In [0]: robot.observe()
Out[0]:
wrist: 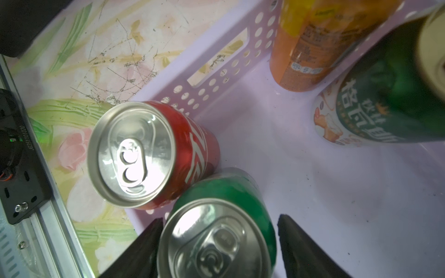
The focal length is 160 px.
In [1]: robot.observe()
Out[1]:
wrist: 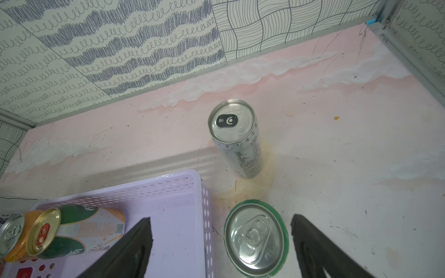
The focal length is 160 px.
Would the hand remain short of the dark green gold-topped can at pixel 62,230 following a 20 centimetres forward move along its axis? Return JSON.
{"estimate": false}

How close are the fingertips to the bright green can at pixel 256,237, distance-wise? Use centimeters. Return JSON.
{"estimate_cm": 7.2}

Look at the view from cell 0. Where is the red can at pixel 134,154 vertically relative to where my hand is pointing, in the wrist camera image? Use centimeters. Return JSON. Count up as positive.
{"up_cm": 4.0}

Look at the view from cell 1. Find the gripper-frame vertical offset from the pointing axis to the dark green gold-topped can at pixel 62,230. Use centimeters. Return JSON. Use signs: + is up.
{"up_cm": -11.5}

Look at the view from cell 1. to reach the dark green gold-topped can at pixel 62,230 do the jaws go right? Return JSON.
{"estimate": false}

